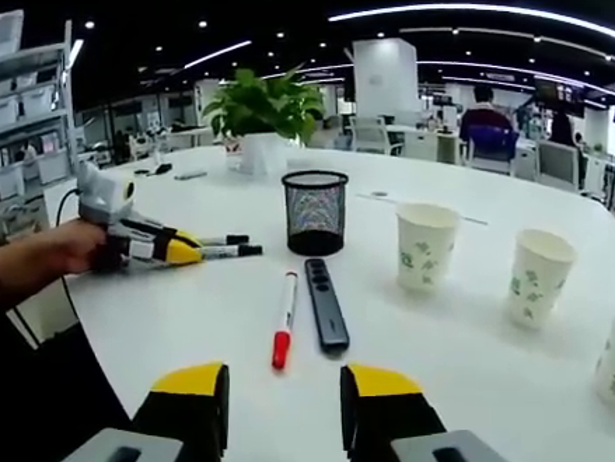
Operator: Using depth, how far is the spot at (x=376, y=310) from the spot at (x=322, y=412)?
Robot: Close to 5.1 in.
Operator: Using depth, how far is the spot at (x=517, y=220) from the spot at (x=123, y=224)?
Robot: Close to 28.1 in.
Operator: Using depth, how far is the spot at (x=451, y=245) from the spot at (x=307, y=434)?
Robot: Close to 8.8 in.
Operator: depth check: the spot at (x=451, y=245) vs the spot at (x=322, y=412), which is farther
Robot: The spot at (x=451, y=245) is further away.
Operator: What's the z-distance of the spot at (x=422, y=17) from the camera?
Robot: The camera is 147.2 in from the spot at (x=422, y=17).
Operator: how far away is the spot at (x=376, y=310) from the camera in this shot
Robot: The spot at (x=376, y=310) sits about 11.3 in away.
Operator: I need to know if the spot at (x=517, y=220) is closer than 40 in to the camera. Answer yes or no.
Robot: Yes.
Operator: Given the spot at (x=307, y=434) and the spot at (x=123, y=224), return the one closer to the camera.
Robot: The spot at (x=307, y=434) is closer to the camera.
